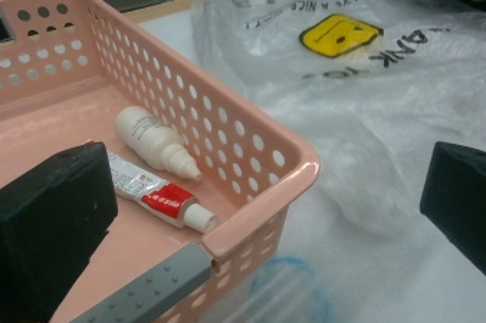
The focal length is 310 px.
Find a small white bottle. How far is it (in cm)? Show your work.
Pixel: (148, 135)
Edge pixels: (145, 161), (173, 132)
Size in the image = sqrt((173 - 145)^2 + (161 - 132)^2) = 40 px
Actual size: about 2.8 cm
Depth = focal length * actual size / size in the image = 310 * 2.8 / 40 = 21.7 cm
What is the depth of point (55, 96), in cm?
29.1
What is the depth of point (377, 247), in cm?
19.9
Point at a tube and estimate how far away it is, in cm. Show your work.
Pixel: (160, 197)
Edge pixels: (149, 210), (165, 181)
Size in the image = sqrt((165 - 149)^2 + (210 - 181)^2) = 33 px
Actual size: about 2.1 cm
Depth = focal length * actual size / size in the image = 310 * 2.1 / 33 = 19.7 cm
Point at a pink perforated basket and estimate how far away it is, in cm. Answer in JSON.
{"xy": [42, 89], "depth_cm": 28.9}
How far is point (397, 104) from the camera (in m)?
0.310
